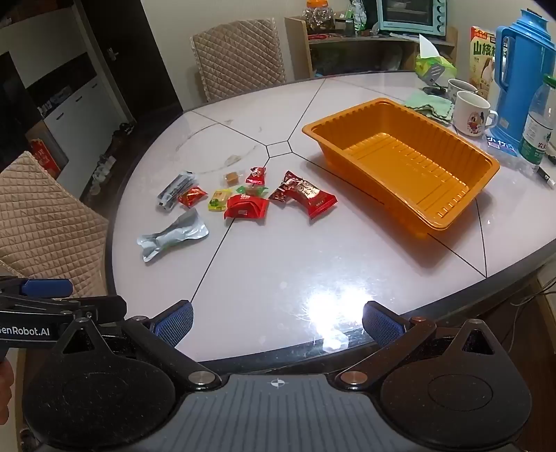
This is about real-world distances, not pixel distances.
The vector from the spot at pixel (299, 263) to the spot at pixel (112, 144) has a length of 296 cm.
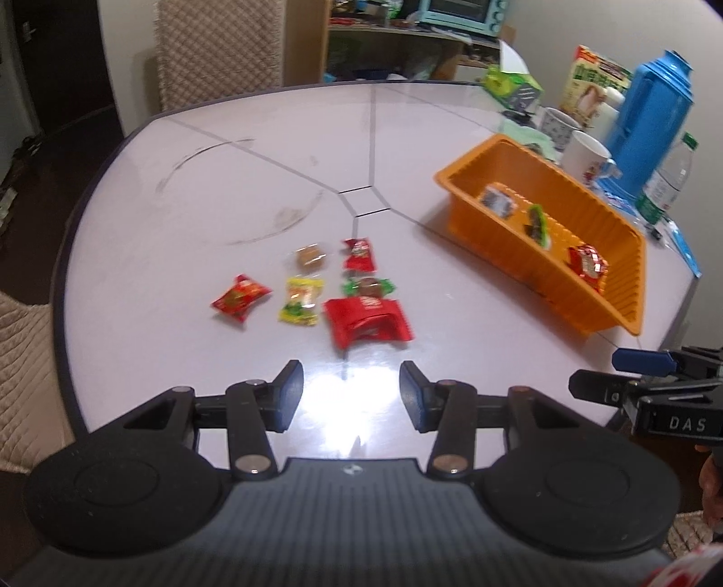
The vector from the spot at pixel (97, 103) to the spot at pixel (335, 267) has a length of 293 cm.
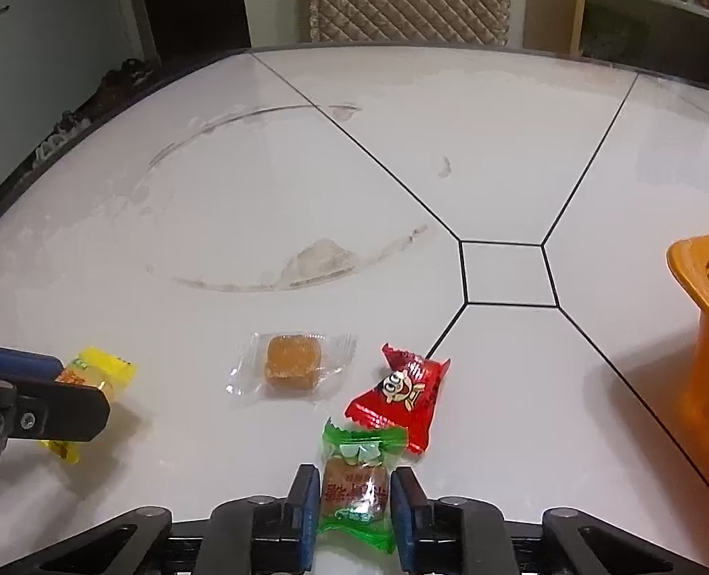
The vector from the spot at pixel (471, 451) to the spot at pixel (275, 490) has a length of 7 cm.
